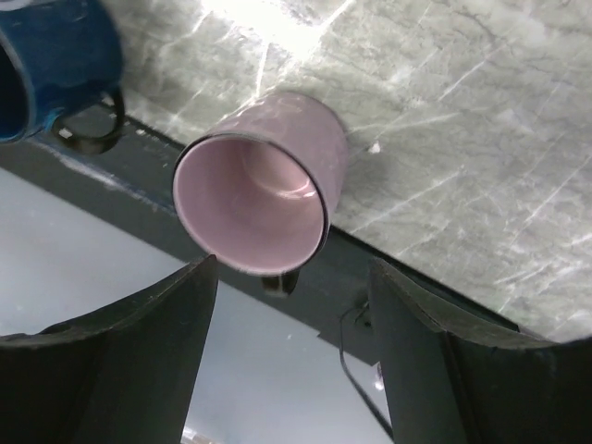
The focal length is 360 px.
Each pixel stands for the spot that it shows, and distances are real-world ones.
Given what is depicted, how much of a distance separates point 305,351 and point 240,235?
0.703 ft

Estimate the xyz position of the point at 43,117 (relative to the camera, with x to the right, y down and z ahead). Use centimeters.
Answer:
(-14.9, -5.9, 20.7)

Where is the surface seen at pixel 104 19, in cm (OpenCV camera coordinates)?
(-12.9, -13.0, 23.4)

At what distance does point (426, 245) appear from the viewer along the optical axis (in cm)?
28.0

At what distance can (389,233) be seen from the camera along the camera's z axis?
0.927 ft

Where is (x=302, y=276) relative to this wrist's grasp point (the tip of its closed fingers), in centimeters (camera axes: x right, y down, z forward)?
(0.5, 3.2, 17.7)

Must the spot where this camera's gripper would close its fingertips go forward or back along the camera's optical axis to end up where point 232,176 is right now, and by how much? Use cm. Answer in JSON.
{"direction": "forward", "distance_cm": 9.4}

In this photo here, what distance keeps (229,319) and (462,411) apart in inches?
14.02

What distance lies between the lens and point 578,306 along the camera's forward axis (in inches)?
10.84

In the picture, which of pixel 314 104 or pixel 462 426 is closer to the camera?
pixel 462 426

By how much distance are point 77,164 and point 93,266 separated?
135 mm

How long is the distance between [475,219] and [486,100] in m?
0.09

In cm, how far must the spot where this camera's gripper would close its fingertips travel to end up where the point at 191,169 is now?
8.5

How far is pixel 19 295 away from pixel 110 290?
0.563 feet

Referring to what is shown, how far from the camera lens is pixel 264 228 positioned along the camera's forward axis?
241 mm

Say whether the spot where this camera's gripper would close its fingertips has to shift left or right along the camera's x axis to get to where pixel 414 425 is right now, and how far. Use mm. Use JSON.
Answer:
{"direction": "right", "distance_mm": 32}

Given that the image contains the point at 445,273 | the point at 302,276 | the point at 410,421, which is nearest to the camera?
the point at 410,421

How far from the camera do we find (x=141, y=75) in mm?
261

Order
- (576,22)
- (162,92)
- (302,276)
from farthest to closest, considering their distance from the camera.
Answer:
(302,276) > (162,92) > (576,22)

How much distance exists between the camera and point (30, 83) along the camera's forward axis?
0.624 ft

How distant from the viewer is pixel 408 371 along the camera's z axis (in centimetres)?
9.0

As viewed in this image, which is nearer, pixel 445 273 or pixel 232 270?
pixel 445 273

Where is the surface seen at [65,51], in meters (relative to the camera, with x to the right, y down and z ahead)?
(-0.137, -0.098, 0.208)

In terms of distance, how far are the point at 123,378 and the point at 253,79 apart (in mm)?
209

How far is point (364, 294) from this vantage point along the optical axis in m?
0.32

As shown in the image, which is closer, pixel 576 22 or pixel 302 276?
pixel 576 22

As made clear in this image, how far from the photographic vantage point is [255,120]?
183mm
